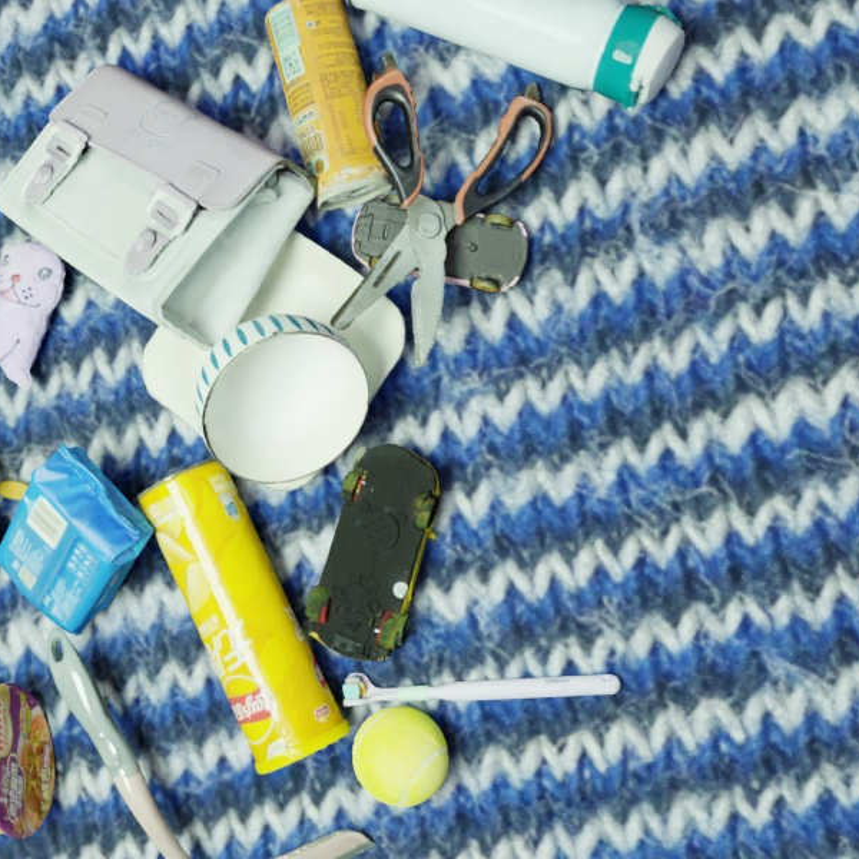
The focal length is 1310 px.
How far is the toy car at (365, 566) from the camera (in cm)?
91.4
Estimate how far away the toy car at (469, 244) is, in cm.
91.3
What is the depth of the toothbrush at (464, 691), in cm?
90.0
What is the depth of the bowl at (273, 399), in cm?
88.3
